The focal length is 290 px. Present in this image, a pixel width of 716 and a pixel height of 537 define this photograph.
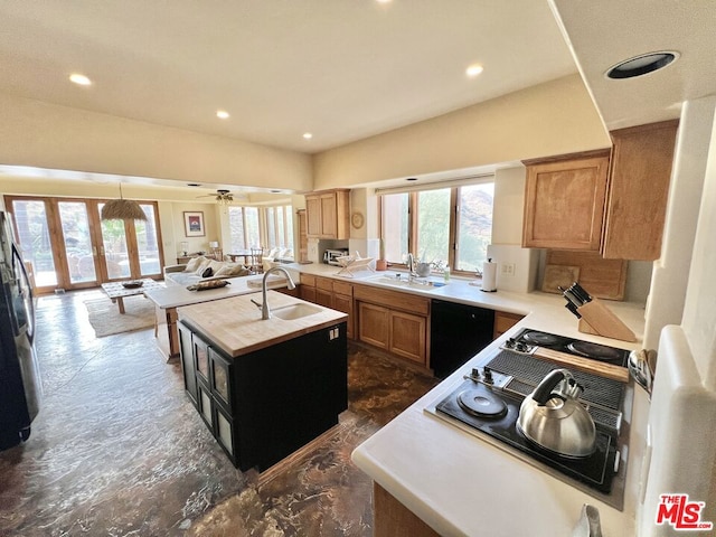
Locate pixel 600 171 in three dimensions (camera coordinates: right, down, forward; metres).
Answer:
(1.65, -0.66, 1.97)

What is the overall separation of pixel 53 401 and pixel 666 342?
4142 millimetres

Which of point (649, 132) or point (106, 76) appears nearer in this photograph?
point (649, 132)

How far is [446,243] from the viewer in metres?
3.49

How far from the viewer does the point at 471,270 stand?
132 inches

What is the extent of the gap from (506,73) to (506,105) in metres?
0.41

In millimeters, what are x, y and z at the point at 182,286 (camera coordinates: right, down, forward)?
(-2211, 233, 3646)

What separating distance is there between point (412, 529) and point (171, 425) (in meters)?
2.30

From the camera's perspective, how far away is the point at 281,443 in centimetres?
192

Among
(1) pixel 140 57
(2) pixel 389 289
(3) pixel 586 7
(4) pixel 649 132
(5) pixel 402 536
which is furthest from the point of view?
(2) pixel 389 289

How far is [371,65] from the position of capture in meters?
1.92

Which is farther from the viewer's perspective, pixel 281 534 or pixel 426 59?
pixel 426 59

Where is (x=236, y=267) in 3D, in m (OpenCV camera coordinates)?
(-2.26, -0.01, 5.38)

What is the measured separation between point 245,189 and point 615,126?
12.8 ft

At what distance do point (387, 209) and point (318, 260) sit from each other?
4.87ft

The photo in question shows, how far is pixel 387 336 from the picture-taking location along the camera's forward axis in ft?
10.5

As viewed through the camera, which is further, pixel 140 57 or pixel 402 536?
pixel 140 57

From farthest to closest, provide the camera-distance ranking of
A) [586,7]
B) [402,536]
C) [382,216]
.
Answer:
[382,216]
[402,536]
[586,7]

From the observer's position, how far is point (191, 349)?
2.23 meters

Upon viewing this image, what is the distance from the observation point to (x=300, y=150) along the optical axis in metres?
4.10

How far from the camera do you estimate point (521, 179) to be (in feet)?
8.57

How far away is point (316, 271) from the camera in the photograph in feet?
13.5

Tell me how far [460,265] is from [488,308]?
1144 mm
